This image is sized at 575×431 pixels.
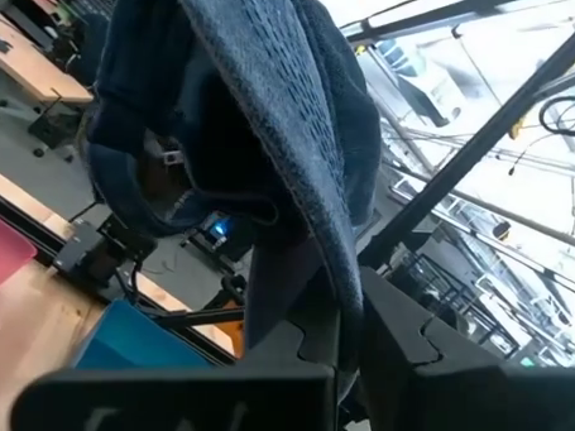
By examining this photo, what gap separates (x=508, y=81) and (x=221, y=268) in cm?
325.7

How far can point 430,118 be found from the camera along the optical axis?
13.947 feet

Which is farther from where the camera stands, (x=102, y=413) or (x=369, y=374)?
(x=369, y=374)

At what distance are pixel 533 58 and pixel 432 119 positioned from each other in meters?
1.16

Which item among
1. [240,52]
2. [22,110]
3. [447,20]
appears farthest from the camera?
[22,110]

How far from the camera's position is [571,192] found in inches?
136.93

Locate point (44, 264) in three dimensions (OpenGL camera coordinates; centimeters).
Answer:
(-38.7, -7.9, -67.0)

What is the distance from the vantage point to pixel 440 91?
13.451 feet

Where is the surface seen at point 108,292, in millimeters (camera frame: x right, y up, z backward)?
(-303, -131, -705)

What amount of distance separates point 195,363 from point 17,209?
1.290 ft

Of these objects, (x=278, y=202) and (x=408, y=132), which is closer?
(x=278, y=202)

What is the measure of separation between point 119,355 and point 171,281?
2.63 meters

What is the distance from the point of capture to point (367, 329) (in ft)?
0.27

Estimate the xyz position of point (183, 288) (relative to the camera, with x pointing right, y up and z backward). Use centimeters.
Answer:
(-80.7, -57.4, -324.1)

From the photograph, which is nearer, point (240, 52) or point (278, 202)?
point (240, 52)

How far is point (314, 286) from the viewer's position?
0.299 feet

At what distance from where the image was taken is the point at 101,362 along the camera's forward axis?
23.30 inches

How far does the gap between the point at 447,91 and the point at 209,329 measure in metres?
3.95

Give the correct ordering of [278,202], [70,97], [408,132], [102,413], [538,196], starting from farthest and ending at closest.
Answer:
[408,132] > [538,196] > [70,97] > [278,202] > [102,413]

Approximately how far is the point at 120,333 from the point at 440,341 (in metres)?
0.65

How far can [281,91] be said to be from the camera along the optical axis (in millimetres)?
84

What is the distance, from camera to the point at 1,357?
477 mm

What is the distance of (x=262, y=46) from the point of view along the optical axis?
0.08 m
